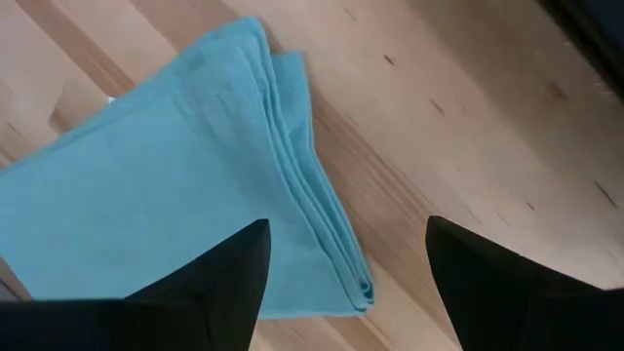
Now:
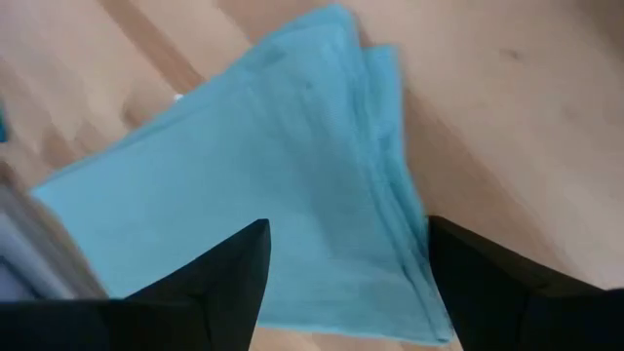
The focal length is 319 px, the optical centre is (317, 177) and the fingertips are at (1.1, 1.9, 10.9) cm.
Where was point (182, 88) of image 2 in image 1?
[114, 92]
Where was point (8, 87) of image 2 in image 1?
out of view
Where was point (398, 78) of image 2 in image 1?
[305, 79]
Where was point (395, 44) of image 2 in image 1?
[301, 51]
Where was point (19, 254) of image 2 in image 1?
out of view
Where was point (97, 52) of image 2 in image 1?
[21, 56]
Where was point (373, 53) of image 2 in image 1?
[284, 59]
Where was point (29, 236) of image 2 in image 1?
out of view
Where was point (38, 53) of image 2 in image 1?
out of view
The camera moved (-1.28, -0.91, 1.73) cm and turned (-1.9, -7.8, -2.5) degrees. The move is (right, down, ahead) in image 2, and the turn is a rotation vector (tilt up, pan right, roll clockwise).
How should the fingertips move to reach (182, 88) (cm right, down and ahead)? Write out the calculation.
Same point in image 1: (114, 92)
Lens distortion: small
Corrected for the turn = (114, 92) rotated by (1.9, 7.8, 2.5) degrees = (173, 80)
Disparity in x = 173 - 182 = -9 px, too small to triangulate
Estimated depth ≈ 13.9 cm
Right of the camera = (x - centre x) * depth / focal length = (182 - 317) * 13.9 / 319 = -5.9 cm
Down from the camera = (y - centre y) * depth / focal length = (88 - 177) * 13.9 / 319 = -3.9 cm
From the fingertips = (right, down, depth) - fingertips = (-5.9, -3.9, 13.9) - (1.1, 1.9, 10.9) = (-7.0, -5.8, 3.0) cm
If I closed now, would that point be between the fingertips? no
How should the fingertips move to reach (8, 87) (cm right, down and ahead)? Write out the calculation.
Same point in image 1: out of view, so can't triangulate
Estimated depth ≈ 19.6 cm
Right of the camera ≈ -19.3 cm
Down from the camera ≈ -5.6 cm
From the fingertips = (right, down, depth) - fingertips = (-19.3, -5.6, 19.6) - (1.1, 1.9, 10.9) = (-20.4, -7.5, 8.7) cm
If I closed now, would that point be between the fingertips? no
